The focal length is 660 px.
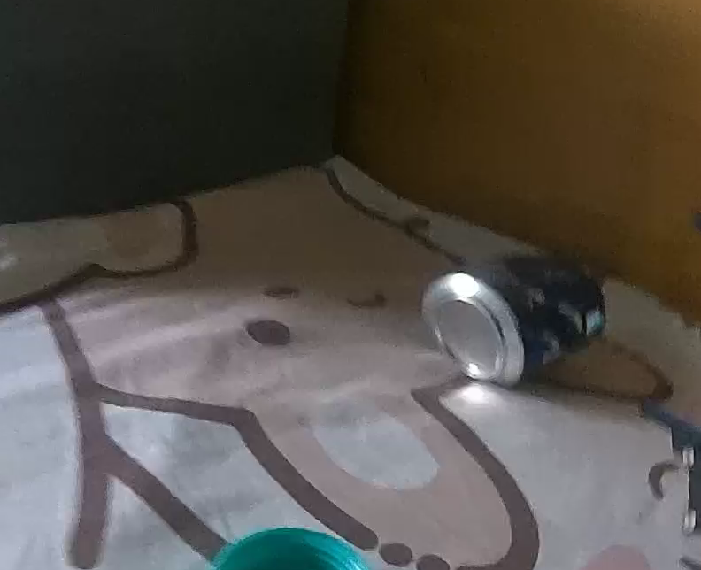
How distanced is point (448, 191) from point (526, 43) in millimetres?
147

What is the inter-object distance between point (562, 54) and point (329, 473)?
38.8cm

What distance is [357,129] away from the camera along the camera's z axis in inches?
23.79

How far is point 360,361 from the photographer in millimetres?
340

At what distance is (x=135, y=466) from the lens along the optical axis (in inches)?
9.22

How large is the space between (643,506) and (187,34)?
401 millimetres

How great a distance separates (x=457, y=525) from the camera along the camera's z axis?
0.239m

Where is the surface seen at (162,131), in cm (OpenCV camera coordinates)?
(-12.7, -11.2, 44.7)

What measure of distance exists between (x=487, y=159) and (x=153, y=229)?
0.901ft

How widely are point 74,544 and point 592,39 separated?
0.479m

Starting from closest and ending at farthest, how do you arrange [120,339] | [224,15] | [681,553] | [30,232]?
1. [681,553]
2. [120,339]
3. [30,232]
4. [224,15]

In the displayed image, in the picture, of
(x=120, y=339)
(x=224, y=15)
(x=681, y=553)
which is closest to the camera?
(x=681, y=553)

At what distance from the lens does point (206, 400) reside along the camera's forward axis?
282 mm

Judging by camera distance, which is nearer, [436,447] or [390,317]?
[436,447]

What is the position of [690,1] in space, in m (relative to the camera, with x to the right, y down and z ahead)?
(0.251, -0.221, 0.408)

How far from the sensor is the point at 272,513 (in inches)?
8.88

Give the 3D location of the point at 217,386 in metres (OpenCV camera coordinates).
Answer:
(-0.060, 0.046, 0.293)

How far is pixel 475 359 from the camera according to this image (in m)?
0.342

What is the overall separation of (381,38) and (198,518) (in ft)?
1.554

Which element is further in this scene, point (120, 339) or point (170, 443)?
point (120, 339)

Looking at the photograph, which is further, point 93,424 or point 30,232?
point 30,232

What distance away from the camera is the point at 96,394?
27.3cm

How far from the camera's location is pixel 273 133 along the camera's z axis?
53.7 cm
